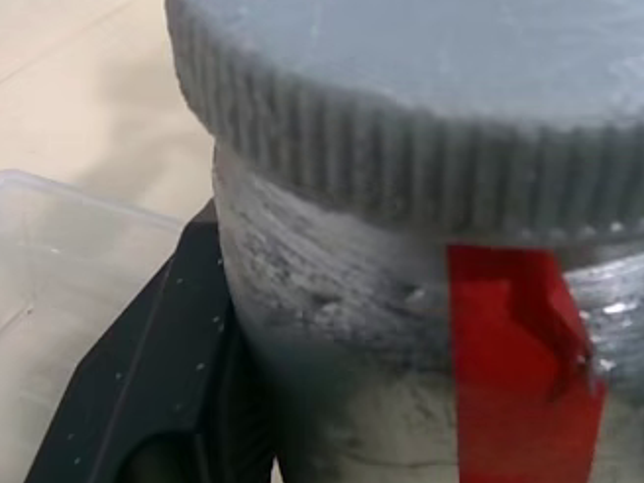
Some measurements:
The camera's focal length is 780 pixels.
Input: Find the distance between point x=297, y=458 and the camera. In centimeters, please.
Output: About 7.2 centimeters from the camera.
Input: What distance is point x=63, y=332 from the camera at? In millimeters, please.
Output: I'd say 240 millimeters.
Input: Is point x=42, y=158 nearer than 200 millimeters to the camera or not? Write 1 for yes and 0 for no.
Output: 0
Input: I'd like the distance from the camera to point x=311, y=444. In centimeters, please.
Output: Around 6.9 centimeters.
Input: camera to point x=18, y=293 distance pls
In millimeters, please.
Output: Depth: 251 millimeters.
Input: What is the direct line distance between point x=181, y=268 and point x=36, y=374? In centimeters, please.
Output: It's about 17.3 centimeters.
